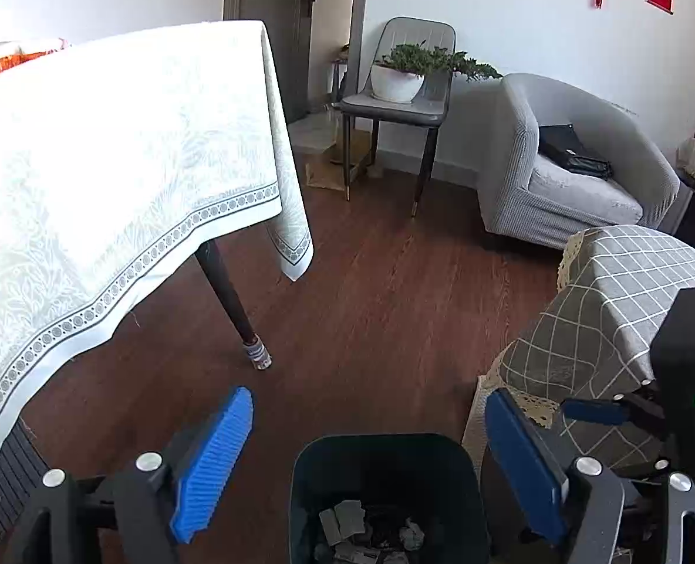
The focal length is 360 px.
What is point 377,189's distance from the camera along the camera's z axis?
1653 millimetres

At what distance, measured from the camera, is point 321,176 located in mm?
1652

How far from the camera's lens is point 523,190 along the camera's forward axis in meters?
1.052

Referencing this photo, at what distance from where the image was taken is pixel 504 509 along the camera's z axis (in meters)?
0.466

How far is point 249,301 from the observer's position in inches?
40.30

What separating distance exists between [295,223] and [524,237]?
91.8 centimetres

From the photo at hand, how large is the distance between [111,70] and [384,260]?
1043 mm

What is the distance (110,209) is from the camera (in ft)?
0.955

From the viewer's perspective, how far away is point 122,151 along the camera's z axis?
28.4 centimetres

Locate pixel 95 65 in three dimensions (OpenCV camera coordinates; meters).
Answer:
(-0.222, -0.190, 0.214)

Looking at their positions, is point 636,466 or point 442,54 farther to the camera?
point 442,54

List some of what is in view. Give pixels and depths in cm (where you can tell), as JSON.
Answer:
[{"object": "armchair", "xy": [563, 170], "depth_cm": 106.6}, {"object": "dark leg", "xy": [234, 305], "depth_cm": 70.0}, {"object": "plant chair", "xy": [404, 111], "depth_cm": 124.6}, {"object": "grey checked cloth", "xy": [633, 305], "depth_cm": 27.6}, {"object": "teal trash bin", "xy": [304, 516]}, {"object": "white cloth", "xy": [75, 188], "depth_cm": 24.5}]

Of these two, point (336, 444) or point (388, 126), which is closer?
point (336, 444)

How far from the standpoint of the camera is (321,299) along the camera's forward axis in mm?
1043

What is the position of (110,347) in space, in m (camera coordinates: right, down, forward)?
(-0.670, 0.178, 0.843)

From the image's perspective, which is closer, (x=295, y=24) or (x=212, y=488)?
(x=212, y=488)

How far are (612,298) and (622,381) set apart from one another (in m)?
0.095

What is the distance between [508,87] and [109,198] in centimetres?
131.4
